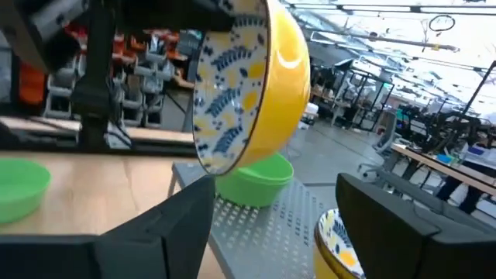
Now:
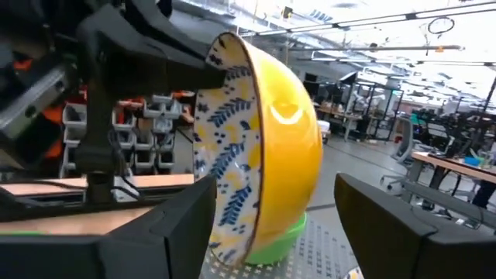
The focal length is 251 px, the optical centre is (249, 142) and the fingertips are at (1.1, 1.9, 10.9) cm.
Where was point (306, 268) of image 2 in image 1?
[285, 228]
